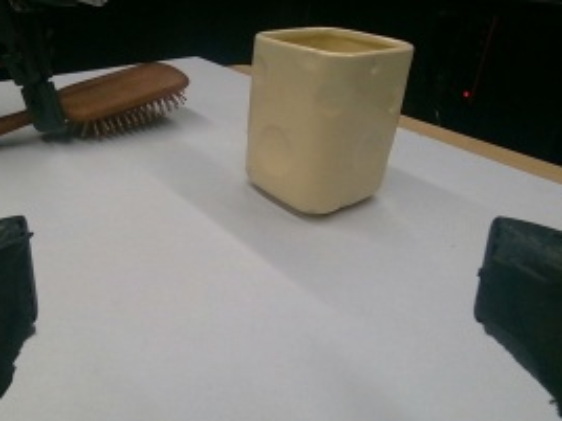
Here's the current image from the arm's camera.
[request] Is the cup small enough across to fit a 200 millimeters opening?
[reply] yep
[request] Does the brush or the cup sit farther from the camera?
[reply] The brush is farther.
